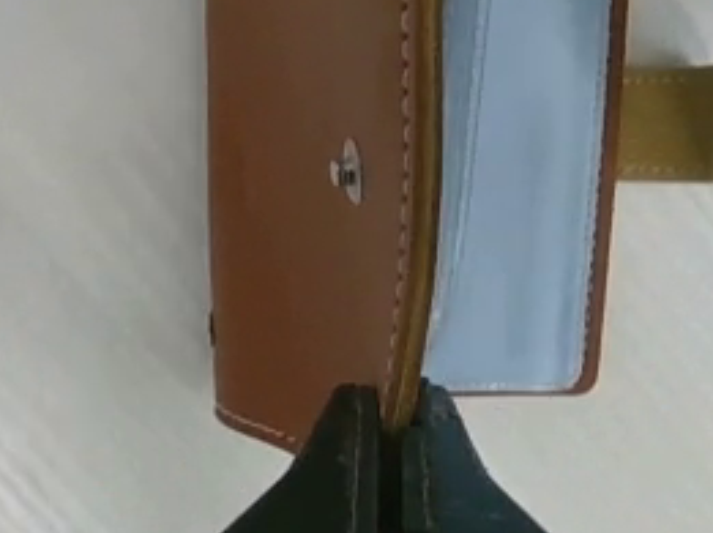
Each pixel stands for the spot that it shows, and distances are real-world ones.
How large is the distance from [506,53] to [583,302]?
0.048 m

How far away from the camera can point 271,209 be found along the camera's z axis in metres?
0.162

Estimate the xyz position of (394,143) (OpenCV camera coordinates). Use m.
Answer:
(0.004, -0.014, 0.119)

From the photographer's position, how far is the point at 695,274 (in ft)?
0.678

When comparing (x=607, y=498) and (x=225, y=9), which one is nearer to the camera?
(x=225, y=9)

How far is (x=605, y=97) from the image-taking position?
177mm

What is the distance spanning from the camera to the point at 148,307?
0.197 meters

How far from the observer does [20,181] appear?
7.47 inches

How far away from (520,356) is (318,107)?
0.069 m

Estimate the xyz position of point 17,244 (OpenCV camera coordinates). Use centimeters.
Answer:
(-6.0, -0.4, 19.2)

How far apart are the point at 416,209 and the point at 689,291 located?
108mm

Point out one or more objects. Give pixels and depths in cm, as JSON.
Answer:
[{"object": "card holder", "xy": [310, 83], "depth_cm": 14.3}]

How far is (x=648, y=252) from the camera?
20.5 cm

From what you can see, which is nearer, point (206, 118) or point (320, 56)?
point (320, 56)

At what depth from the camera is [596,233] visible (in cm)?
18.5

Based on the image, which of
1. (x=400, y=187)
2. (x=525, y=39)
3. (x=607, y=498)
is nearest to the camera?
(x=400, y=187)

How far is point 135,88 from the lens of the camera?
0.188 metres
